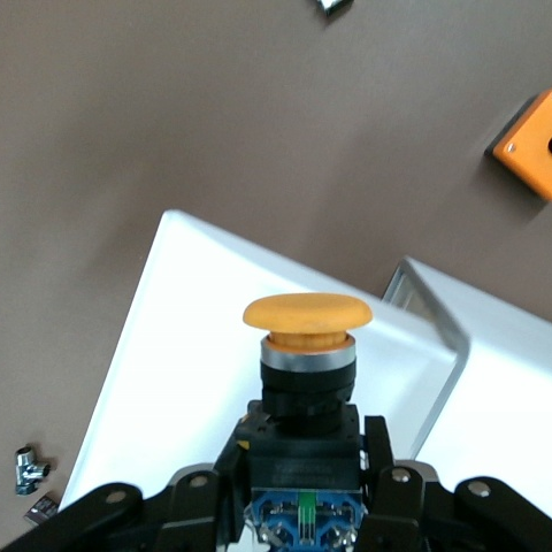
Prompt: Compute the norm of the vector from the yellow cap at (308, 313) to the white drawer at (177, 346). (in inches) Return JSON.
Response: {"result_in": 7.7}

Prompt: How long is it, the yellow cap? (in inches) Return JSON.
Response: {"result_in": 1.4}

Prompt: Could you estimate how far the white drawer is from the camera? (in inches) Return JSON.
Response: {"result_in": 11.7}

